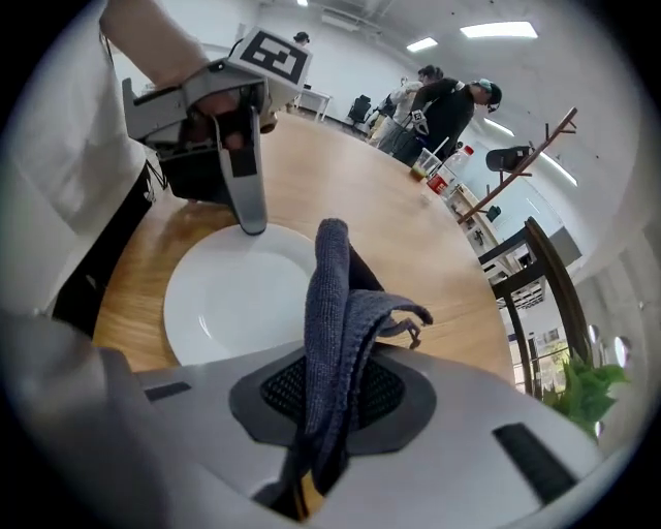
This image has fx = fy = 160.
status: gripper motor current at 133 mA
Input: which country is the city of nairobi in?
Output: nairobi is in kenya.
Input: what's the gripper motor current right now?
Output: 133 mA
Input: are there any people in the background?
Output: yes, there are a few people in the background.
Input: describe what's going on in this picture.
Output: a gripper holds a dark blue-grey cloth over a wooden table while another hand-held gripper touches a white plate, in a bright room.
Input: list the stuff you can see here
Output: plate, cloth, grippers, wooden table, bottle, people, chair, green plant, ceiling lights
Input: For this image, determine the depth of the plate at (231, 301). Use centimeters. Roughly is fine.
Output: 11
